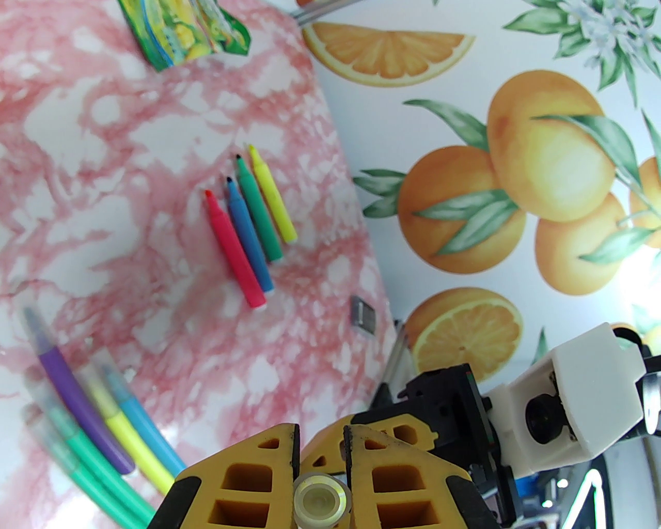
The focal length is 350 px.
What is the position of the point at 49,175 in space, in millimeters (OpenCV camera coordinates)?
(-173, -58, 163)

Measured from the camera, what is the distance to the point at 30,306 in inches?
5.67

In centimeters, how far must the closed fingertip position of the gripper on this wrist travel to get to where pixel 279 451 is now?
1.9

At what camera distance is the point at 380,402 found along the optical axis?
1.857 feet

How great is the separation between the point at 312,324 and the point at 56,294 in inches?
12.07

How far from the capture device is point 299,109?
19.81 inches

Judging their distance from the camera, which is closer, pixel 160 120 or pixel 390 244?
pixel 160 120

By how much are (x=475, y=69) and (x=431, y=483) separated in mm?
694

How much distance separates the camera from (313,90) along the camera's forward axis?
565 mm

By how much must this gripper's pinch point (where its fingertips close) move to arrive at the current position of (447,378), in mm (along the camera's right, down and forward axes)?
(67, 8, 64)

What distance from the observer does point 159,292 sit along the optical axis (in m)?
0.24

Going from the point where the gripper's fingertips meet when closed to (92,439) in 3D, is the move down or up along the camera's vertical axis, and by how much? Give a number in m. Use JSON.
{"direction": "down", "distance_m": 0.057}

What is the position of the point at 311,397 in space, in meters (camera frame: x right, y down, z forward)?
(-0.011, 0.154, 0.393)

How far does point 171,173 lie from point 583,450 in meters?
0.31

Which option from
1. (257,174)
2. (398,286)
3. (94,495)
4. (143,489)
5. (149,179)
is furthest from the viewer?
(398,286)

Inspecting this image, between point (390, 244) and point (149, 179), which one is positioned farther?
point (390, 244)

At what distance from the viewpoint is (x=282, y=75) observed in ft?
1.55

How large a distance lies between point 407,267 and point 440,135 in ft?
0.94

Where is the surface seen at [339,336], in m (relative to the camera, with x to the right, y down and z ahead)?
(0.026, 0.097, 0.484)

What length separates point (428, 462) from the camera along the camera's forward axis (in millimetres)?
68

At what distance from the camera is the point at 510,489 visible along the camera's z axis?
11.9 centimetres

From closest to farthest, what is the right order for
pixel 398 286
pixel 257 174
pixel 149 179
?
pixel 149 179 < pixel 257 174 < pixel 398 286

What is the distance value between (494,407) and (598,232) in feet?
2.12

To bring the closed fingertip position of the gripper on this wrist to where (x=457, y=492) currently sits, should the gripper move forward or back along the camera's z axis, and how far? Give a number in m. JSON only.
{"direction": "back", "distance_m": 0.037}

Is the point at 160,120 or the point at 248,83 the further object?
the point at 248,83

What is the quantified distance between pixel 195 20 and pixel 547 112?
61.6 centimetres

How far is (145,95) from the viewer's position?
242mm
